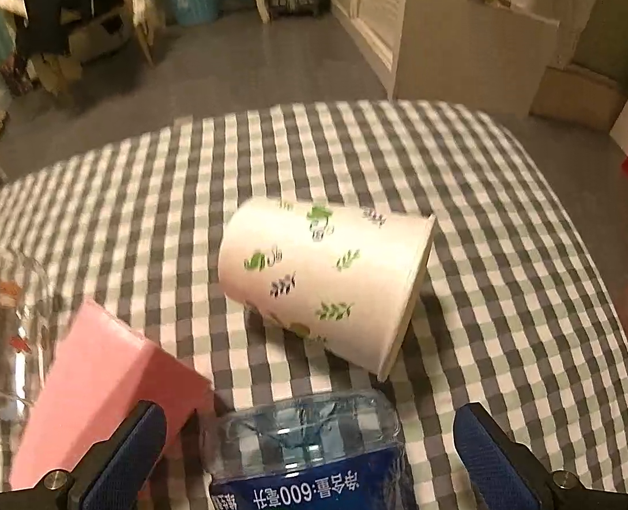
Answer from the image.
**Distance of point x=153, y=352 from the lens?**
The depth is 10.3cm.

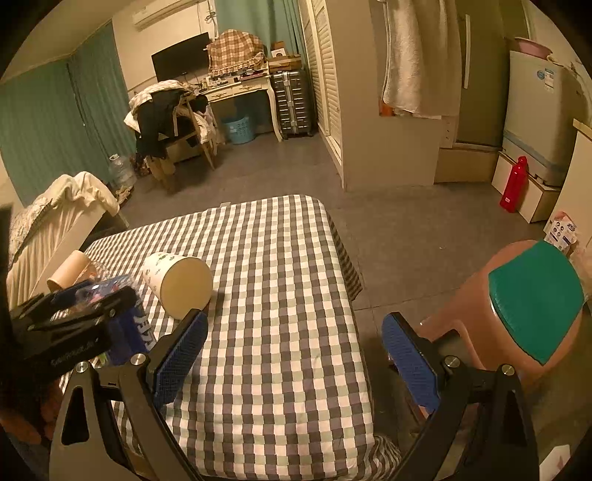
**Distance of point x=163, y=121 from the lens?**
The depth is 113.5cm.

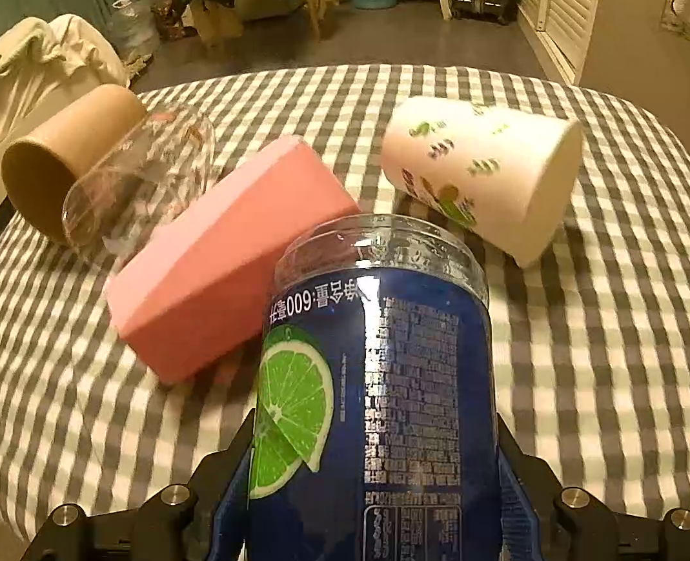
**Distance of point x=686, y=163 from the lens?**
The depth is 21.1cm.

